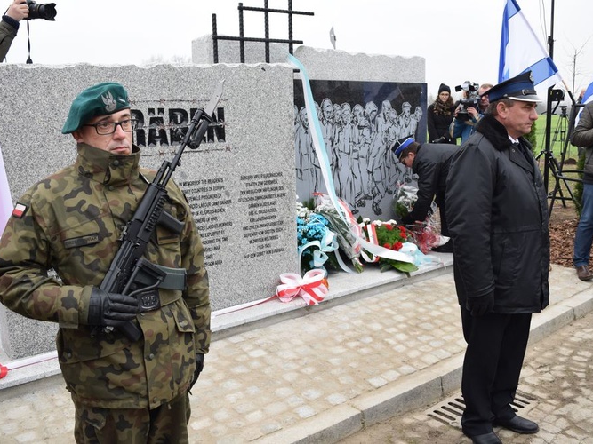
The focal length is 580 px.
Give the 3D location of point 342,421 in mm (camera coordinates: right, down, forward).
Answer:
(277, 1194, 3483)

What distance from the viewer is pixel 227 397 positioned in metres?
3.76

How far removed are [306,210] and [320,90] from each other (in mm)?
1545

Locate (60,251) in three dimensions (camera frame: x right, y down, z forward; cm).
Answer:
(-85, 11, 208)

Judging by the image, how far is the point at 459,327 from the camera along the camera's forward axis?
500cm

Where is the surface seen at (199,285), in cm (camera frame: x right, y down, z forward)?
(-41, 27, 247)

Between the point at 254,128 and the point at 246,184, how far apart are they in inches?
20.0

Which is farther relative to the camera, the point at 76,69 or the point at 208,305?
the point at 76,69

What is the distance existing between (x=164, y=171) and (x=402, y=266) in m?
4.36

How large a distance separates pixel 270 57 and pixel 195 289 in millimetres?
4964

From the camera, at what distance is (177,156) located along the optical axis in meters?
2.37

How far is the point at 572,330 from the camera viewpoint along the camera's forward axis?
520 centimetres

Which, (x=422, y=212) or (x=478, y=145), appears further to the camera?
(x=422, y=212)

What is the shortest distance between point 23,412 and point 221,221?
7.17 ft

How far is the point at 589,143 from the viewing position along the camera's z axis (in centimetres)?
598

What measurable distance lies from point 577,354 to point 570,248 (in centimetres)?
317

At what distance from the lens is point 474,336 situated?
10.8ft

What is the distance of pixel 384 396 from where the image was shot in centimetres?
376

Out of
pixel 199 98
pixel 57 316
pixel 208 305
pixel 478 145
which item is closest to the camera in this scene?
pixel 57 316

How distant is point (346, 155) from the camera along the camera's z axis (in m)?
7.20

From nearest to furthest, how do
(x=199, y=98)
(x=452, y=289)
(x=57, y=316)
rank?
(x=57, y=316)
(x=199, y=98)
(x=452, y=289)

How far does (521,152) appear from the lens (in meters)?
3.32

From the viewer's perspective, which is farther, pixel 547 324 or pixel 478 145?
pixel 547 324
